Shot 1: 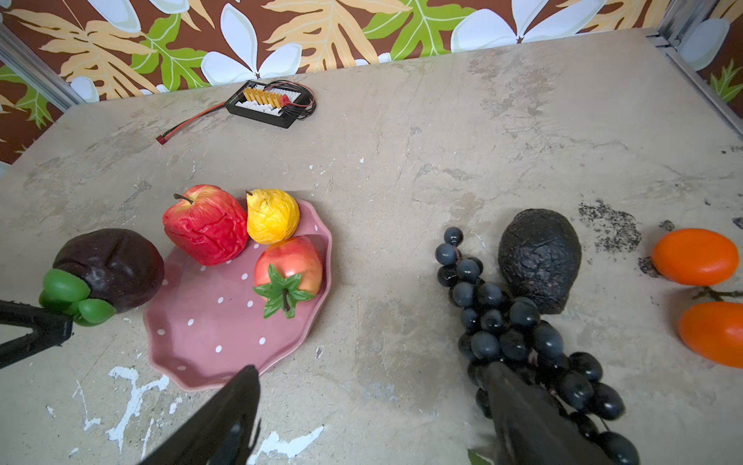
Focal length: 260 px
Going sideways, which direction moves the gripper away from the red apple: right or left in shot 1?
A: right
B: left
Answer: A
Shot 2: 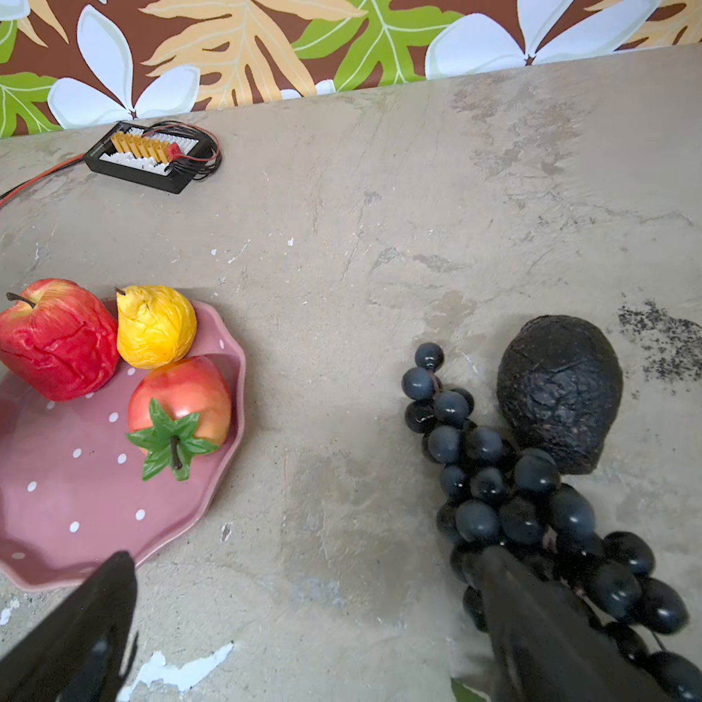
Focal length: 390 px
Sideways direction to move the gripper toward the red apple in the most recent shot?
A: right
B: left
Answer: B
